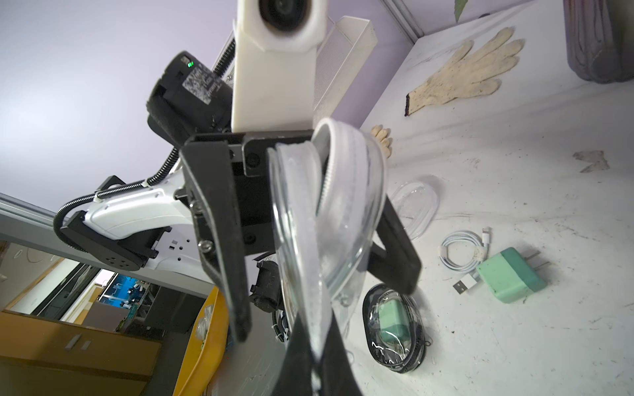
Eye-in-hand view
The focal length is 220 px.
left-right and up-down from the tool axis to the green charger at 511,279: 21.4 centimeters right, then 9.8 centimeters down
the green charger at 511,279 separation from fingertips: 26.2 centimeters
